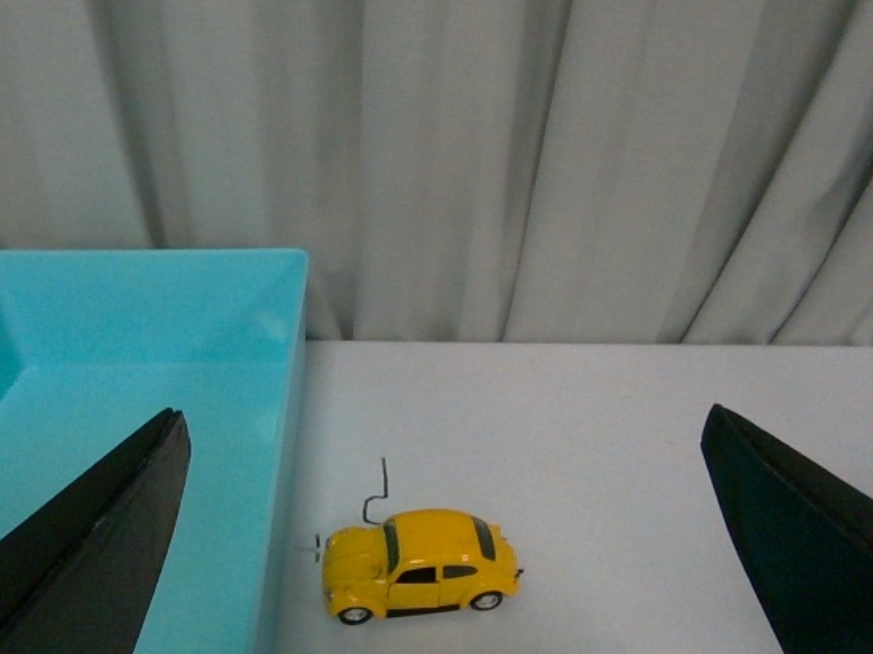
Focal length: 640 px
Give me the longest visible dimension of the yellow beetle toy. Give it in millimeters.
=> End to end, the yellow beetle toy spans about 106 mm.
